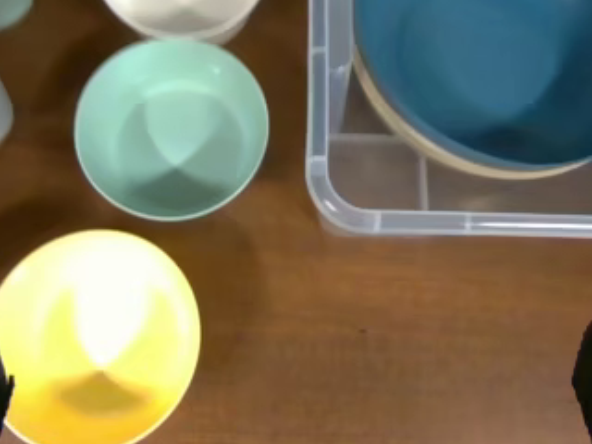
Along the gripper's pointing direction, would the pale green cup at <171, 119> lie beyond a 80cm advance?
No
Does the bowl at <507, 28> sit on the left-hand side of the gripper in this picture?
No
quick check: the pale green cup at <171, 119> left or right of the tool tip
Left
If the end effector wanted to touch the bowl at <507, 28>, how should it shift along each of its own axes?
Right: 15.1cm / down: 4.5cm / forward: 35.6cm
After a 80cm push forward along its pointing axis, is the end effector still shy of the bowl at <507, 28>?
No
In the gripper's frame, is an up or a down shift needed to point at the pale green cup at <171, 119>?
Down
